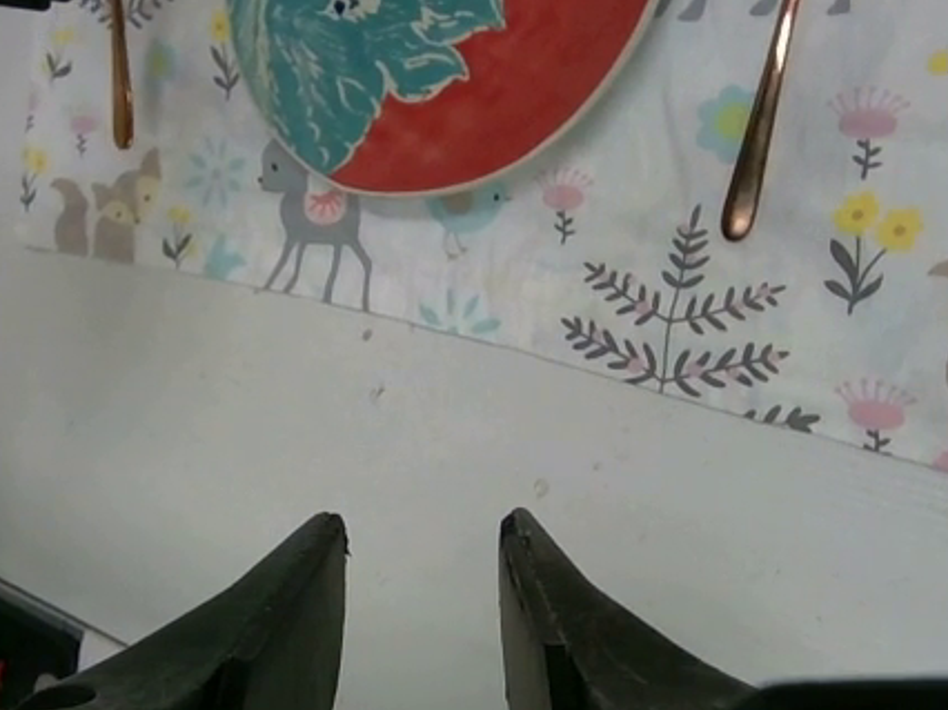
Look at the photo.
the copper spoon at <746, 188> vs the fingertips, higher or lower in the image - Higher.
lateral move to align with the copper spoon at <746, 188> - 11.2 centimetres to the right.
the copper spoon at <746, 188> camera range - 31.6 centimetres.
